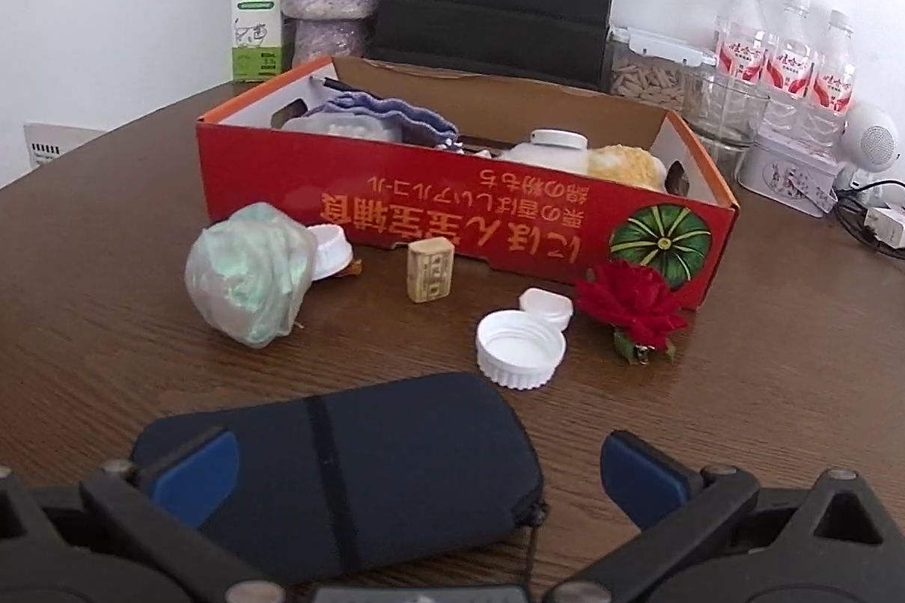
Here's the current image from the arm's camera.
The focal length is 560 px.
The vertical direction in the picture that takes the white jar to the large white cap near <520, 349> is down.
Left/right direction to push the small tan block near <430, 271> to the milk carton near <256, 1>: left.
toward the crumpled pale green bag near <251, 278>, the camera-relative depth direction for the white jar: closer
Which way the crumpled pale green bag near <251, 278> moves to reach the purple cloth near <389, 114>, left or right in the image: right.
